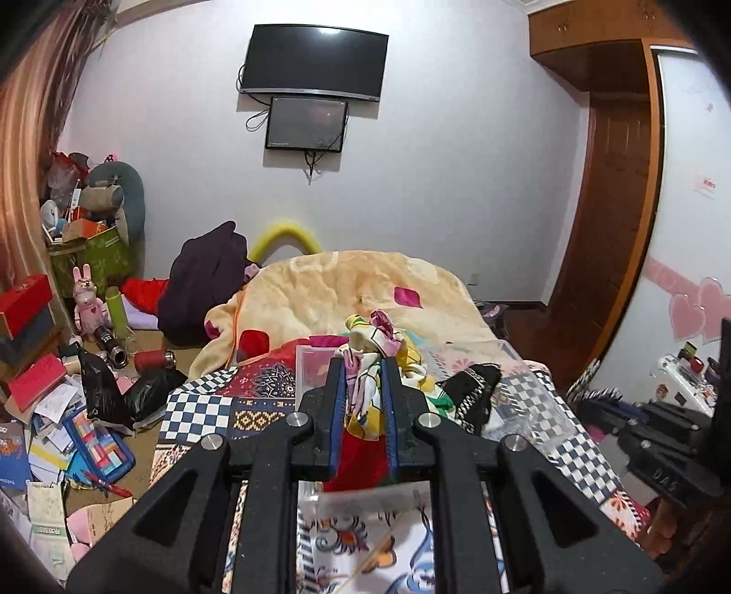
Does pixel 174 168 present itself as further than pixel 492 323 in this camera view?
No

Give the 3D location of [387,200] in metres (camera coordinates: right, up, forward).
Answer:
(0.122, 0.544, 1.552)

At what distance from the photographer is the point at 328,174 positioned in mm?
1416

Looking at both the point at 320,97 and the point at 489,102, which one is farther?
the point at 489,102

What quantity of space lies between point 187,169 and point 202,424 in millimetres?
1502

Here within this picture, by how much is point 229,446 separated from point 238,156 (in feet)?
5.127

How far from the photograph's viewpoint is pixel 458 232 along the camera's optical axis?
5.706 ft

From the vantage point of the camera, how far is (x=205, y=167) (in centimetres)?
123.3

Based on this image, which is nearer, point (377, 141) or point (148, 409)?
point (148, 409)

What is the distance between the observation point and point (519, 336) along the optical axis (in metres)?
1.836

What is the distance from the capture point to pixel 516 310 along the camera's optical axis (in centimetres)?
215.2

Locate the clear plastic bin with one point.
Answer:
(525, 406)

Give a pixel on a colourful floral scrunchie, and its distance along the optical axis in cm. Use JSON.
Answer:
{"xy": [372, 352], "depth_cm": 13.7}

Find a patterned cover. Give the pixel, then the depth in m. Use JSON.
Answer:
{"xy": [205, 416], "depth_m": 0.258}

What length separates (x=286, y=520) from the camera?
1.67 inches

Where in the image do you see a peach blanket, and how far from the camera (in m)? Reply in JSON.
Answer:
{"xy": [347, 292], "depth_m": 0.800}

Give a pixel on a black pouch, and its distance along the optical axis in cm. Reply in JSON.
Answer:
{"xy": [473, 393], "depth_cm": 22.4}

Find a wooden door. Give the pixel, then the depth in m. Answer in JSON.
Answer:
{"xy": [602, 256], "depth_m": 1.516}

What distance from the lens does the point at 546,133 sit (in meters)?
1.514

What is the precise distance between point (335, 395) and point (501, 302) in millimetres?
2312

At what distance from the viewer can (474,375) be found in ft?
0.785

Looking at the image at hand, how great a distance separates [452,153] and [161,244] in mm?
1834

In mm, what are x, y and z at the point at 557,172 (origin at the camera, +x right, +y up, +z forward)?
(1503, 960, 1679)
